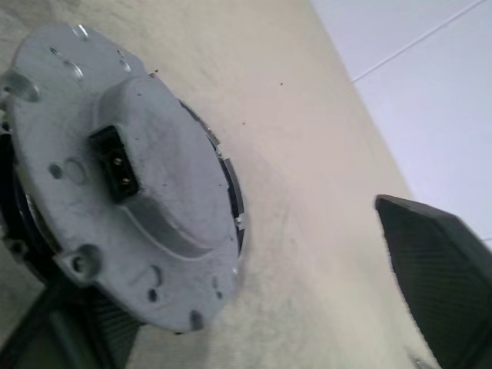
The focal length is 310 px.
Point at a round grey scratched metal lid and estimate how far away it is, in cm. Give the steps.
Position in the image: (159, 250)
Opposite edges: (54, 24), (191, 330)
Apparent size = √((191 − 54)² + (330 − 24)²) = 335 px
Actual size ≈ 8.2 cm
Distance from the camera = focal length × actual size ÷ apparent size = 310 × 8.2 ÷ 335 = 7.6 cm
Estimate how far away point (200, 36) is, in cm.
23.3
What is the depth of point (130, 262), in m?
0.061
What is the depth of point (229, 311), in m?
0.147
